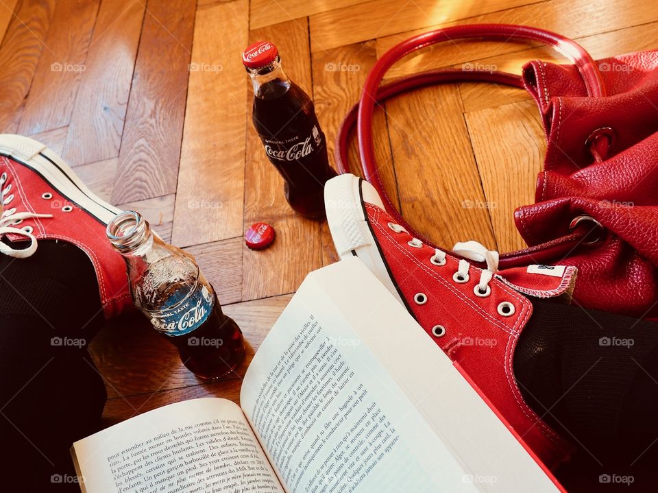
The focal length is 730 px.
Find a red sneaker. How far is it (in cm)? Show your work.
Location: (450, 302)
Opposite edges: (335, 178), (571, 450)
Apparent size = √((571 − 335)² + (450 − 178)²) = 360 px
True size ≈ 26.9 cm
Depth = focal length × true size / apparent size = 730 × 26.9 / 360 = 54.5 cm
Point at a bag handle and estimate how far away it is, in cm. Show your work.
Location: (446, 75)
Opposite edges: (337, 143), (563, 36)
Apparent size = √((563 − 337)² + (143 − 36)²) = 250 px
True size ≈ 24.4 cm
Depth = focal length × true size / apparent size = 730 × 24.4 / 250 = 71.2 cm
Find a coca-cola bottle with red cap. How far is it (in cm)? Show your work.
Location: (288, 130)
Opposite edges: (257, 42), (320, 217)
Apparent size = √((320 − 257)² + (217 − 42)²) = 186 px
True size ≈ 15.1 cm
Depth = focal length × true size / apparent size = 730 × 15.1 / 186 = 59.3 cm
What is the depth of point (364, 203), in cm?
59.7
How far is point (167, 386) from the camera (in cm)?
60.8
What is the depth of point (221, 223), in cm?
69.3
